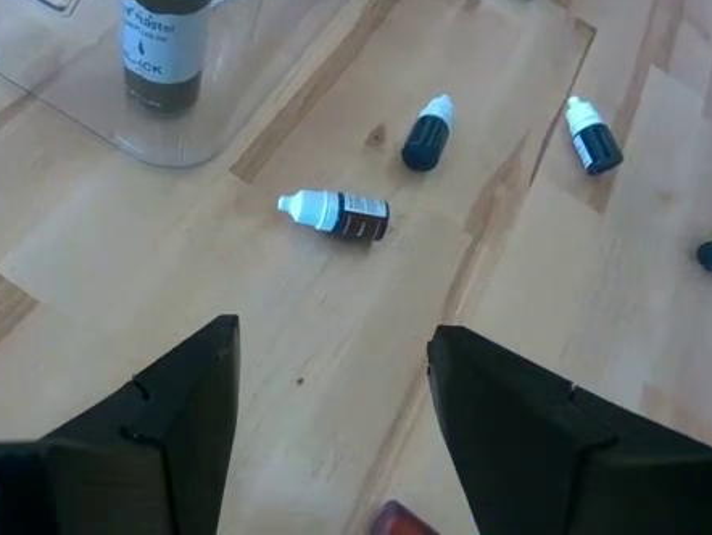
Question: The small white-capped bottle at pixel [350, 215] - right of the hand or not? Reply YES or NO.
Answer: YES

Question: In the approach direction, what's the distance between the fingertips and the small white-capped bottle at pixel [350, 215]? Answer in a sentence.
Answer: Projected onto the approach axis, the distance from the fingertips to the small white-capped bottle at pixel [350, 215] comes to 12.3 cm.

